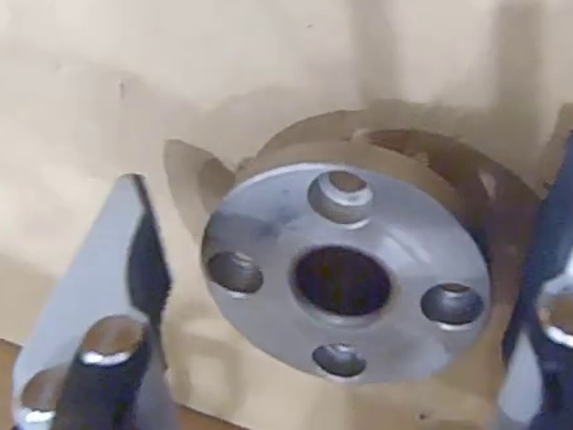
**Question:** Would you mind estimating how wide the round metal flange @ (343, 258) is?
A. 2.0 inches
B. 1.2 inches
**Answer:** A

